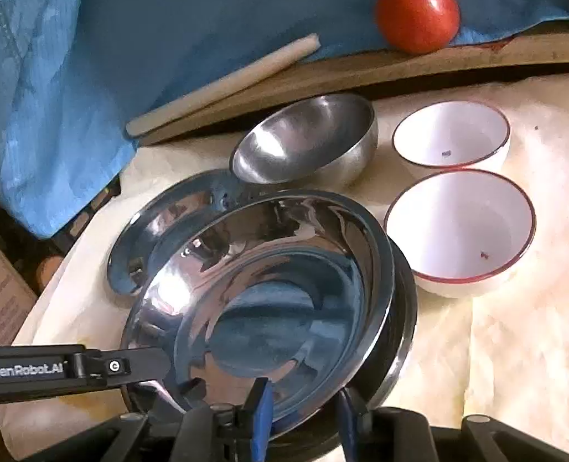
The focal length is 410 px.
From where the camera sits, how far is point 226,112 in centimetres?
41.9

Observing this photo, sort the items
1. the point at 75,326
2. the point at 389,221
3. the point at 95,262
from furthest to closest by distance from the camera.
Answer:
the point at 95,262 > the point at 75,326 > the point at 389,221

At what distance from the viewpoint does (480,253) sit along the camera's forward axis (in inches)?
9.39

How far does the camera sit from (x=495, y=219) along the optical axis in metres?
0.24

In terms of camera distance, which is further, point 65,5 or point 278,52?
point 278,52

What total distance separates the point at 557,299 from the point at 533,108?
20.5cm

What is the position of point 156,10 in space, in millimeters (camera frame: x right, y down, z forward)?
(-139, -246, 389)

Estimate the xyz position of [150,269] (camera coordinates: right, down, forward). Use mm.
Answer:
(-124, 33, 365)

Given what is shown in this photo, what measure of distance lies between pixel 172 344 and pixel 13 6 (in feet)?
0.89

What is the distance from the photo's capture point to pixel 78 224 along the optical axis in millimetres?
464

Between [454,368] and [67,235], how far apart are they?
432 millimetres

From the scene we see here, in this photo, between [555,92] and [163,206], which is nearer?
[555,92]

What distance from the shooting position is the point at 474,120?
1.016ft

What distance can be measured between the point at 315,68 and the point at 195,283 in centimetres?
26.2

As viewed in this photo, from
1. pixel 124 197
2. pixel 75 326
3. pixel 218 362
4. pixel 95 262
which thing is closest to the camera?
pixel 218 362

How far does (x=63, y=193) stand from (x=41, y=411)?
24.1 cm

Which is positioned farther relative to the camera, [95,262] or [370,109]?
[95,262]

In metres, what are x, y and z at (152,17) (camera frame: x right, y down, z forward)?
(-0.145, -0.239, 0.394)

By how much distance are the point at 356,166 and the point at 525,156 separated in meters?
0.14

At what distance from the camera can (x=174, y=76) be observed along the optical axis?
17.45 inches

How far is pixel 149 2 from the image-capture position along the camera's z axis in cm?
38.1

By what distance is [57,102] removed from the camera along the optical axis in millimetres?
358

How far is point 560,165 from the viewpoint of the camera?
0.882ft
